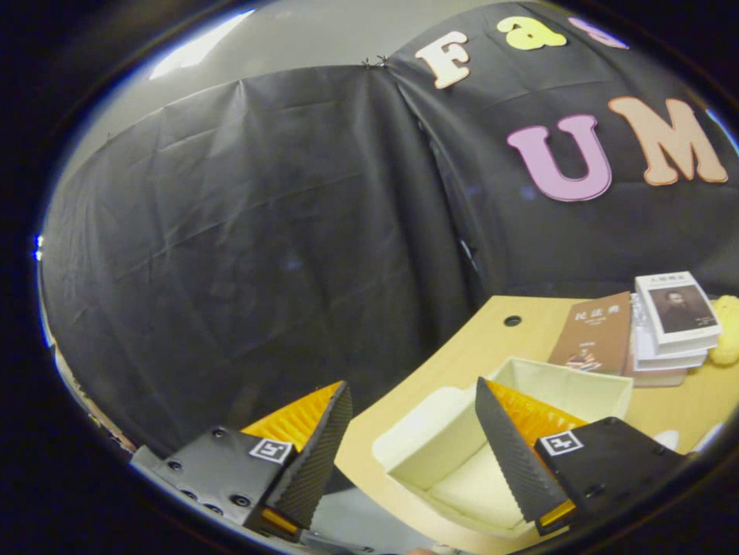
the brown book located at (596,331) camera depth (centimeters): 35.6
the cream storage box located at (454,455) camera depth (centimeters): 27.2
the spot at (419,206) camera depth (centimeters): 99.3
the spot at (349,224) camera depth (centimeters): 88.3
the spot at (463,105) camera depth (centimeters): 80.3
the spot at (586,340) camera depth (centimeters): 35.8
